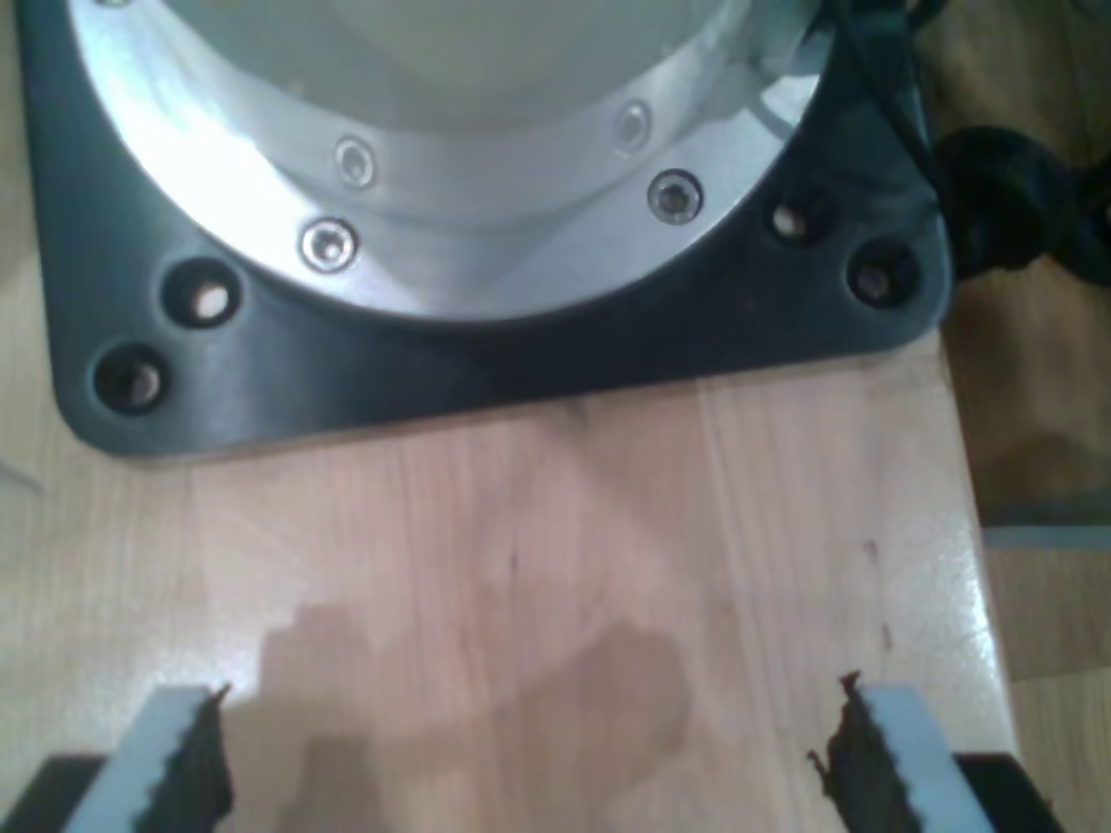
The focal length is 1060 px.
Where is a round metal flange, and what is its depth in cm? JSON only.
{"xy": [507, 216], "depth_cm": 12.7}
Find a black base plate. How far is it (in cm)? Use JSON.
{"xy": [299, 365], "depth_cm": 17.2}
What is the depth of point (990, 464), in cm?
93.4
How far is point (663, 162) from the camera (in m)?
0.12
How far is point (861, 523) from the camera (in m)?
0.18
